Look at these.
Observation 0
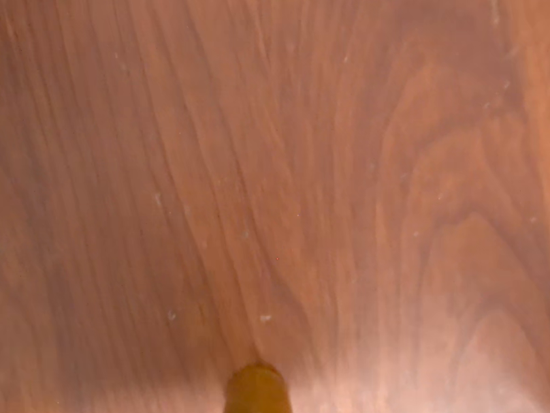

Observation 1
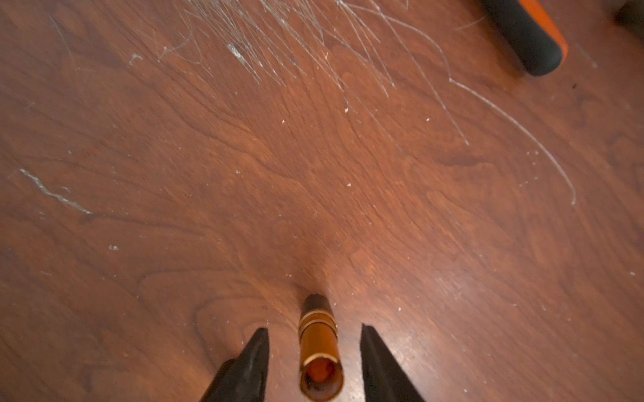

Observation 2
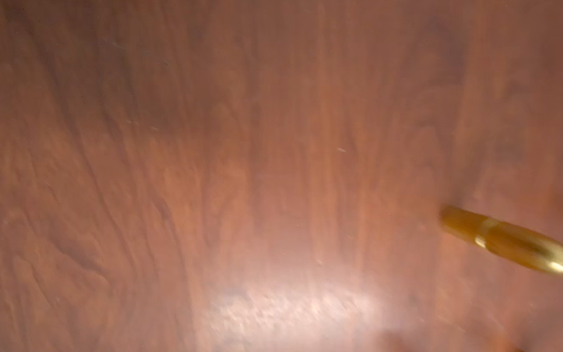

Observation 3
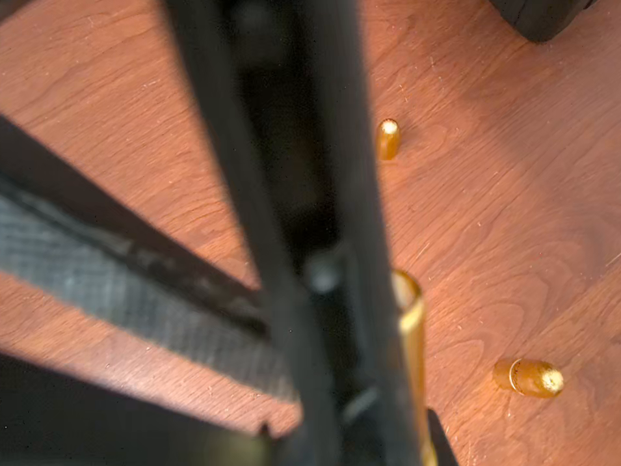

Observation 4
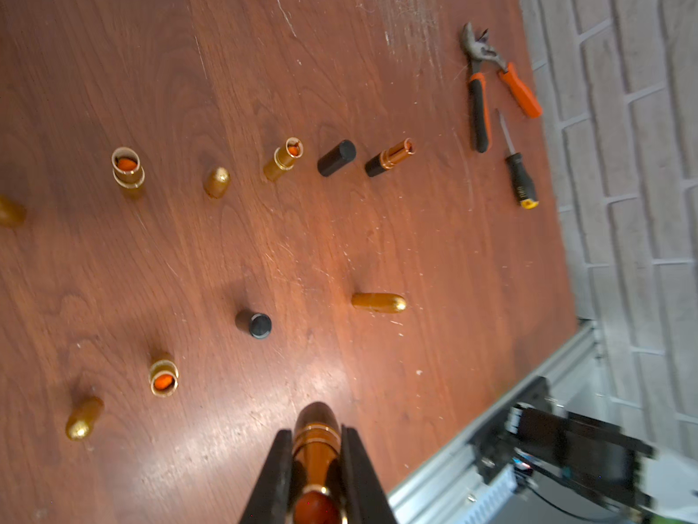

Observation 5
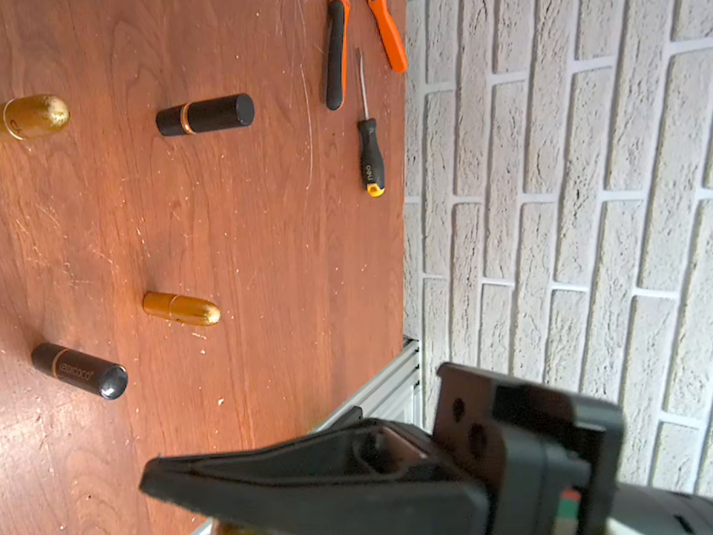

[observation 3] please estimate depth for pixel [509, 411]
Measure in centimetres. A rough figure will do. 29
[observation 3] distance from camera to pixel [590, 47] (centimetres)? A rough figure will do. 34
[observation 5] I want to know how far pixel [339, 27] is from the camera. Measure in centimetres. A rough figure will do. 56
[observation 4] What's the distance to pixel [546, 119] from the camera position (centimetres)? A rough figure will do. 64
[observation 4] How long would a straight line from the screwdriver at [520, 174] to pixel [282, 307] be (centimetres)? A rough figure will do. 45
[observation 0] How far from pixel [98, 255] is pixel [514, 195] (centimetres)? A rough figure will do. 12
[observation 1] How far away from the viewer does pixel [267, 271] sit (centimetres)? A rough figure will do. 15
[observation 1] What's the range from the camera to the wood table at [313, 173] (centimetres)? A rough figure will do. 15
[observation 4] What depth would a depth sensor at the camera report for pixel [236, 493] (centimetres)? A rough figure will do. 26
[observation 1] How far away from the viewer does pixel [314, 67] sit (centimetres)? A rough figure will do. 15
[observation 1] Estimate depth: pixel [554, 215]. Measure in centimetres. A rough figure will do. 15
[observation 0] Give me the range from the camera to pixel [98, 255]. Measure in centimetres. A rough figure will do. 13
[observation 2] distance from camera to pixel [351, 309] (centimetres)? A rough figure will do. 21
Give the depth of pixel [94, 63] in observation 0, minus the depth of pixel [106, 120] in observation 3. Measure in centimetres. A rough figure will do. -24
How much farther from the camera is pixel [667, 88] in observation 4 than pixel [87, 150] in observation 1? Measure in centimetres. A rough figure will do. 37
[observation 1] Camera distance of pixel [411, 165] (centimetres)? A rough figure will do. 15
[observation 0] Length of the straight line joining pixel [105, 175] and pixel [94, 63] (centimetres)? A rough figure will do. 3
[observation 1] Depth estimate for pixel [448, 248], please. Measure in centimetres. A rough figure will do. 15
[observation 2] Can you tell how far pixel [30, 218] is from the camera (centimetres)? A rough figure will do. 16
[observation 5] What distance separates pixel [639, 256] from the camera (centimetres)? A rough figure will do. 70
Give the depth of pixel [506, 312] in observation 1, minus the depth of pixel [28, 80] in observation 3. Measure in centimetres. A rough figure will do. -23
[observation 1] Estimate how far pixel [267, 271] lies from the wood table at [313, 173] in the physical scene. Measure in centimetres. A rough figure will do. 7
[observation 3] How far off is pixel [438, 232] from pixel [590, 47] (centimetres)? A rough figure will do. 22
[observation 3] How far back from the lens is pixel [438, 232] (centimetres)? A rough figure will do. 32
